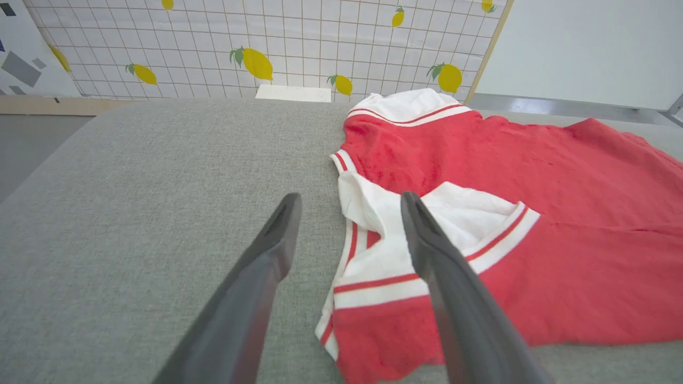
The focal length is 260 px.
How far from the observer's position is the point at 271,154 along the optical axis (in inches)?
9.63

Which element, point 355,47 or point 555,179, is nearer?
point 555,179

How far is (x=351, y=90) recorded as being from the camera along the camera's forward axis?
0.82 metres

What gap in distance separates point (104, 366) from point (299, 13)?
76.2 centimetres

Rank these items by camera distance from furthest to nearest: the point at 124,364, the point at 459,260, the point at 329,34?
the point at 329,34 → the point at 124,364 → the point at 459,260

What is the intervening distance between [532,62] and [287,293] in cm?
119.5

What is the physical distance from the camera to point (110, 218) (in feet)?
0.62

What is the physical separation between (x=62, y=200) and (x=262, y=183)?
0.16m

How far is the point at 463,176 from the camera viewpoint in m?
0.23

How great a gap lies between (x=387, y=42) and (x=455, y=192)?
0.67 meters

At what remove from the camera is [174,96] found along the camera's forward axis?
81.3 cm

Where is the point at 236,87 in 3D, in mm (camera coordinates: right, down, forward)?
(-324, -297, 804)

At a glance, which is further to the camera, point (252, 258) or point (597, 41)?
point (597, 41)

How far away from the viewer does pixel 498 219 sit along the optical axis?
0.612 ft

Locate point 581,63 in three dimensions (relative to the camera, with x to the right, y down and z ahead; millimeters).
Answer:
(919, -451, 941)

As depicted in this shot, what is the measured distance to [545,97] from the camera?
1043mm

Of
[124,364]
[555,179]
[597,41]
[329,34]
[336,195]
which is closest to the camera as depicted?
[124,364]

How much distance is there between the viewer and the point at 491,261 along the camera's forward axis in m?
0.17

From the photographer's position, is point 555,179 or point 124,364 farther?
point 555,179

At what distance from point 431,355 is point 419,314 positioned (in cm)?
2.0

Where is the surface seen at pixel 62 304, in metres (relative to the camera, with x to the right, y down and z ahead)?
(-0.163, 0.072, 0.142)

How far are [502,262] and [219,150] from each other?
0.824 feet

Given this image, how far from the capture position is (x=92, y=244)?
171mm
